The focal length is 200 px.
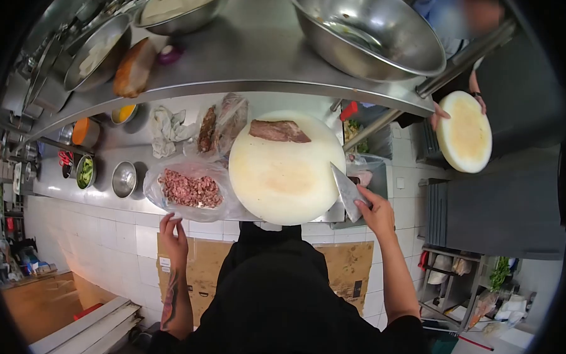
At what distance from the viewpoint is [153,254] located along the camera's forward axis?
1282 millimetres

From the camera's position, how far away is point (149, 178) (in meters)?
0.535

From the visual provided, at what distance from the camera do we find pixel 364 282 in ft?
4.527

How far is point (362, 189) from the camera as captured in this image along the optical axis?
526 mm

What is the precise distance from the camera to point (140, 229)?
1.275 m

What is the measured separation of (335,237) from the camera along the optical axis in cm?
148.7

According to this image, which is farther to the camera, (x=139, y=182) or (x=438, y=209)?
(x=438, y=209)

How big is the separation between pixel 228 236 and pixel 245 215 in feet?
2.867

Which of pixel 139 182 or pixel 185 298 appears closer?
pixel 185 298

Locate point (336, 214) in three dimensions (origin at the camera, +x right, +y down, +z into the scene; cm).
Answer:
(23.4, 16.1, 82.1)

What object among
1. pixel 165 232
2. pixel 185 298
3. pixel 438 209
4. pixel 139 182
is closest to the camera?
pixel 185 298

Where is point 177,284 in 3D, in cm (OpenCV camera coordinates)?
(-29.6, 30.3, 42.8)

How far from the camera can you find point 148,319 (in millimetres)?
1087

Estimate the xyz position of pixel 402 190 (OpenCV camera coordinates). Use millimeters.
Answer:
(1122, 118, 1571)

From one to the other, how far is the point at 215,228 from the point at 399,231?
5.398 ft

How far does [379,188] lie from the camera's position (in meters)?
0.997

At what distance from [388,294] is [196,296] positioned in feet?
4.902

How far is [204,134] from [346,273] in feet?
4.780

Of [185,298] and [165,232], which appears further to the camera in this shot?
[165,232]

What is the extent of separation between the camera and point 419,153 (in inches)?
58.66

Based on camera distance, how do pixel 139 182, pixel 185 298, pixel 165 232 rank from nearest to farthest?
1. pixel 185 298
2. pixel 165 232
3. pixel 139 182

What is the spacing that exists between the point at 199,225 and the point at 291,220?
1139 mm

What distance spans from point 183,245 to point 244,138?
379mm
